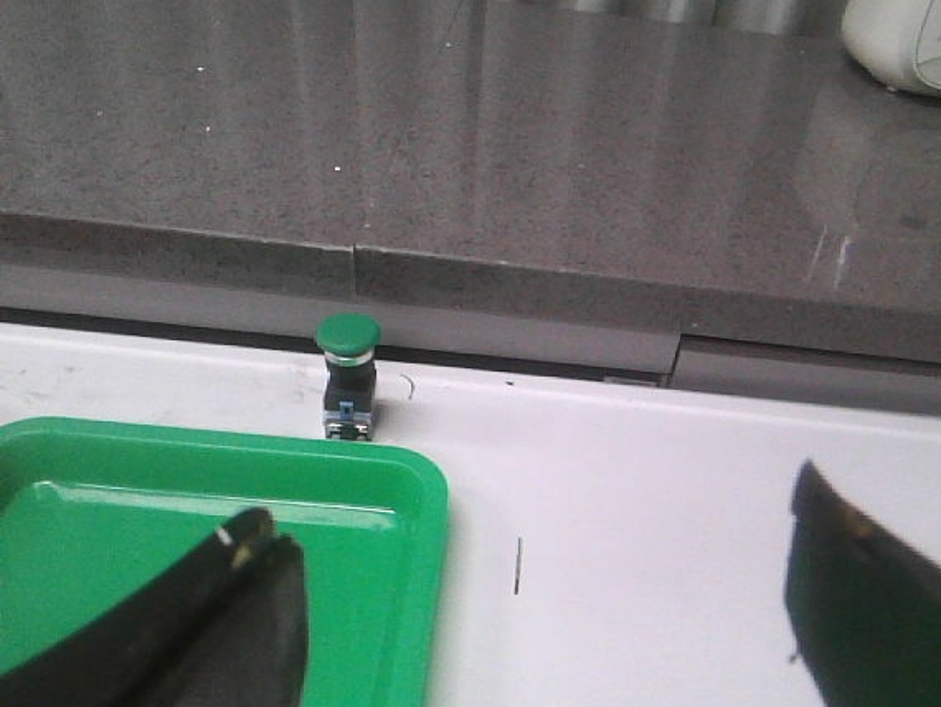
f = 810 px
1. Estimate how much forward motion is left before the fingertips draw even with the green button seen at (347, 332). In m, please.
Approx. 0.353 m
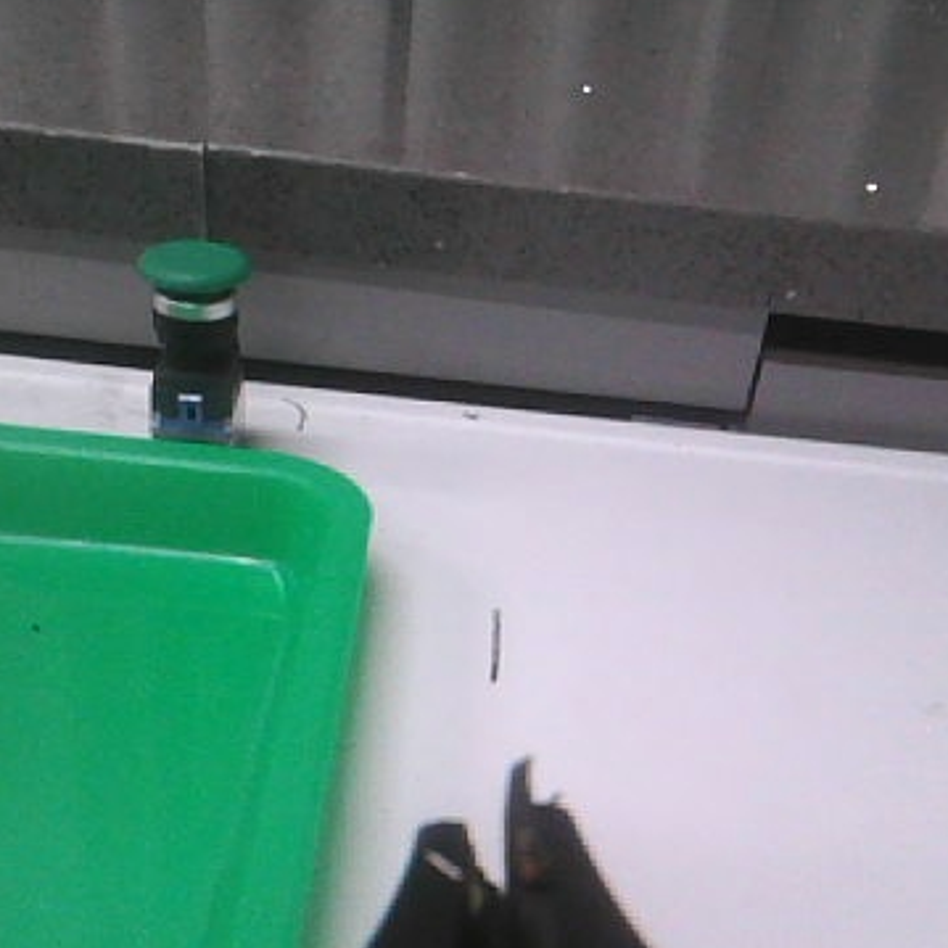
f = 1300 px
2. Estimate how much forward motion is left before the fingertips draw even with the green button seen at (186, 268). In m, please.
Approx. 0.345 m
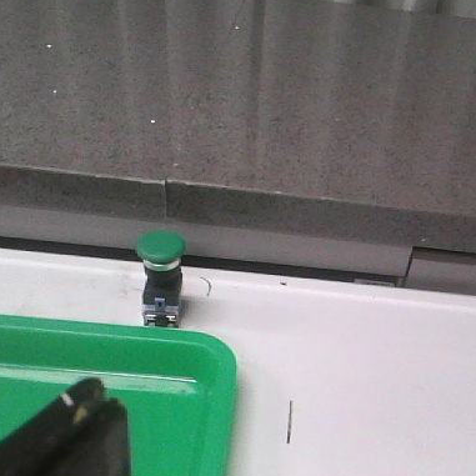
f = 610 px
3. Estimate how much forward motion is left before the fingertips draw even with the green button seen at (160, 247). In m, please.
Approx. 0.351 m
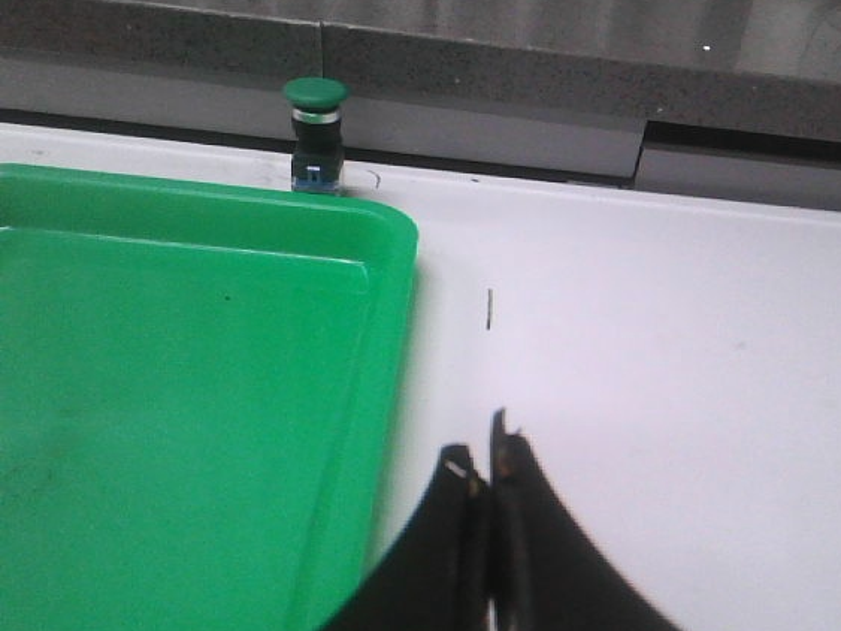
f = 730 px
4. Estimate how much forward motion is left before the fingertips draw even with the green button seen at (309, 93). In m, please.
Approx. 0.343 m
